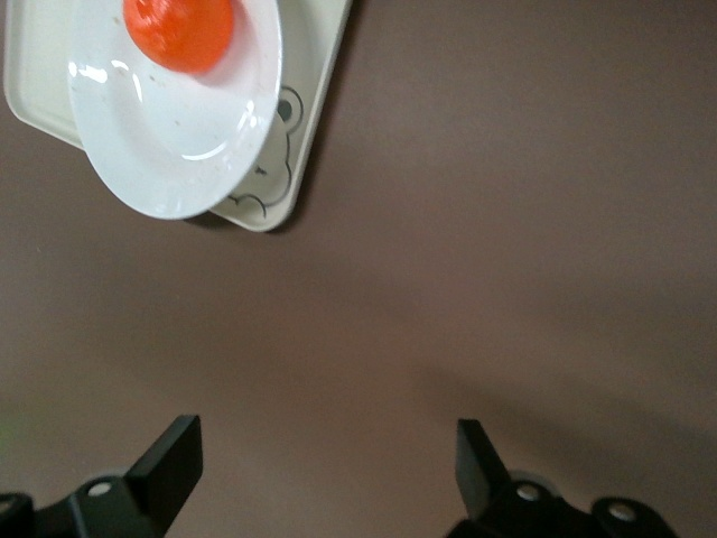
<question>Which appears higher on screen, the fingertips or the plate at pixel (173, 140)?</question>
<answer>the plate at pixel (173, 140)</answer>
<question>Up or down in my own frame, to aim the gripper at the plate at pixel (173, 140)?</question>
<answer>up</answer>
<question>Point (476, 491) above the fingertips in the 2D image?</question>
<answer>no</answer>
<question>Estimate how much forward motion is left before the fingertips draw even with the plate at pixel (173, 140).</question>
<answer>about 22.9 centimeters</answer>
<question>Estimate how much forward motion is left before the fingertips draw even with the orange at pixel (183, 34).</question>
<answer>about 15.6 centimeters</answer>
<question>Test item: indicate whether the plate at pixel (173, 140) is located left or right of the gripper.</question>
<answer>left</answer>
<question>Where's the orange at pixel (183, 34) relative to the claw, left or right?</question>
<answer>left</answer>
